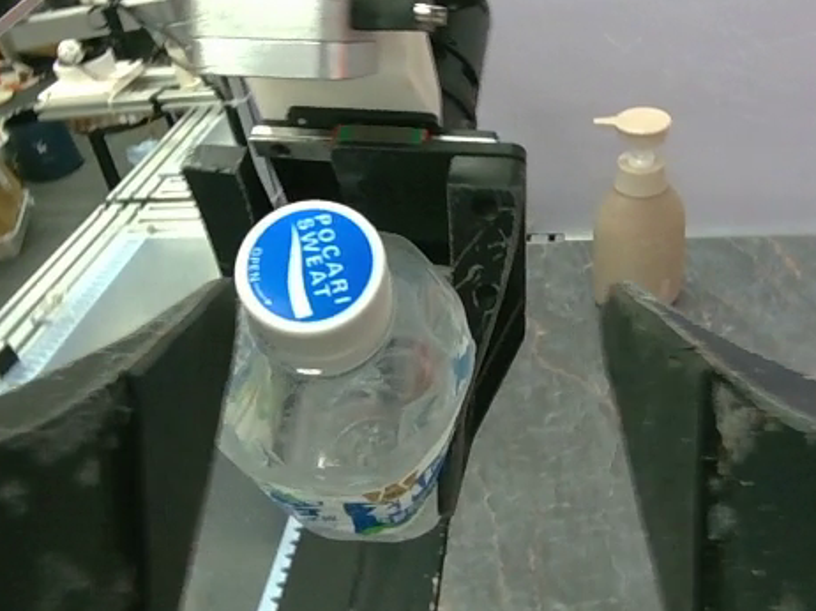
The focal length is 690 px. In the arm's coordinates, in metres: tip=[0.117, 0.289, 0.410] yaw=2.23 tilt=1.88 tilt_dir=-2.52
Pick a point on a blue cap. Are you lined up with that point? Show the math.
Blue cap: at (311, 264)
Spot straight below the gripper: (441, 428)
Error right in the image ~ -0.019 m
Error up in the image ~ -0.005 m (measured parallel to the ground, though from here the point appears above the landing spot)
Image right, in the arm's axes = (cos(yaw), sin(yaw)) = (cos(2.23), sin(2.23)) = (-0.612, 0.790)
Image up, in the arm's axes = (-sin(yaw), cos(yaw)) = (-0.790, -0.612)
Move = error right * image right + error up * image up = -0.019 * (-0.612, 0.790) + (-0.005) * (-0.790, -0.612) = (0.016, -0.012) m
New position = tip + move = (0.117, 0.289) + (0.016, -0.012) = (0.133, 0.277) m
Distance to move = sqrt(0.016**2 + (-0.012)**2) = 0.02000 m
Lined up (within 0.02 m)? 0.02000 >= 0.02, so no
